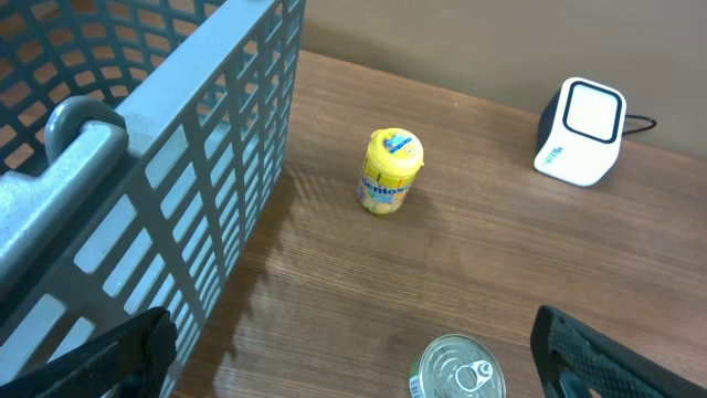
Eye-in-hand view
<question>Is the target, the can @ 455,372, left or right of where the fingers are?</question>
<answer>It's right for the can @ 455,372.</answer>
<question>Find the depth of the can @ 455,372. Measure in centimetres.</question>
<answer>It's about 30 cm away.</answer>
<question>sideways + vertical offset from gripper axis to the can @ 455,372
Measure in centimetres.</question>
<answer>Shift 9 cm to the right and 19 cm down.</answer>
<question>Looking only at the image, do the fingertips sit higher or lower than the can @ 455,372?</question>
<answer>The fingertips are higher in the image.</answer>
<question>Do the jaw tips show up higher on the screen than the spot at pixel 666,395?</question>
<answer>Yes.</answer>
